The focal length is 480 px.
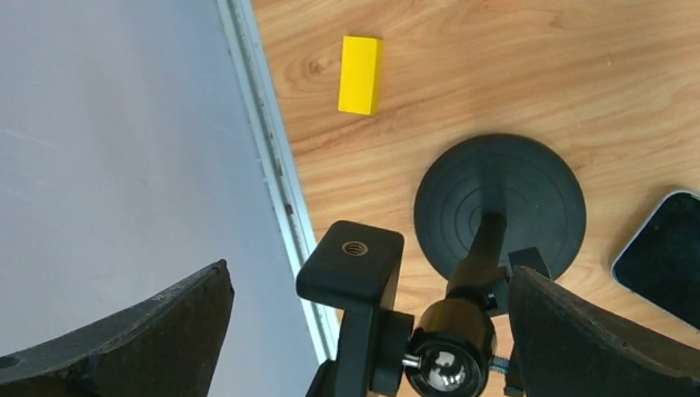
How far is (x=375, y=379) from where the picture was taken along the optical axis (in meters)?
0.14

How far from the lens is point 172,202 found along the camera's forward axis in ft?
1.07

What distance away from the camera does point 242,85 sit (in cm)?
40.5

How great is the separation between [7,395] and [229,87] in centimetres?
36.5

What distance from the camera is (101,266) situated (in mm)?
269

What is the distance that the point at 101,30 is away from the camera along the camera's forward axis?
29.8 cm

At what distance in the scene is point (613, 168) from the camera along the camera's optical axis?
0.29 meters

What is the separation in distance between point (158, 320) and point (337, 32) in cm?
28.3

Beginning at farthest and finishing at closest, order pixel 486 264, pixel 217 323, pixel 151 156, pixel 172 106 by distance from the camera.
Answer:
pixel 172 106
pixel 151 156
pixel 486 264
pixel 217 323

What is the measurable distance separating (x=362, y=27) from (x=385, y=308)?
0.25 meters

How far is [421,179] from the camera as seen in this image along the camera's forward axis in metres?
0.34

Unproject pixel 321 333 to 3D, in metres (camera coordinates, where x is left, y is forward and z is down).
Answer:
(0.025, 0.430, 0.121)

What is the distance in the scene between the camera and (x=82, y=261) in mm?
260

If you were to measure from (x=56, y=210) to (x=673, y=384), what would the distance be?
0.892 feet

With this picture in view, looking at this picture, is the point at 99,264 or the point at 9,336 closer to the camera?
the point at 9,336

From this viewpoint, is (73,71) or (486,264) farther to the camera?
(73,71)

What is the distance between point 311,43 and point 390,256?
24.8 centimetres

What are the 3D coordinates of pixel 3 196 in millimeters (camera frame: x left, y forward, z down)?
(161, 230, -1)

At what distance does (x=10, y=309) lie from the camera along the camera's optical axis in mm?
223

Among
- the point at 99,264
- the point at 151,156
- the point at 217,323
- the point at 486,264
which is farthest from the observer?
the point at 151,156

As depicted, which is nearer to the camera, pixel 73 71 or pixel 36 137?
pixel 36 137

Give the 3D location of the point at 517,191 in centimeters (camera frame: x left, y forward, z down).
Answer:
(-10.8, 30.5, -0.4)

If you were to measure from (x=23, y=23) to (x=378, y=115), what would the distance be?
20.9 cm
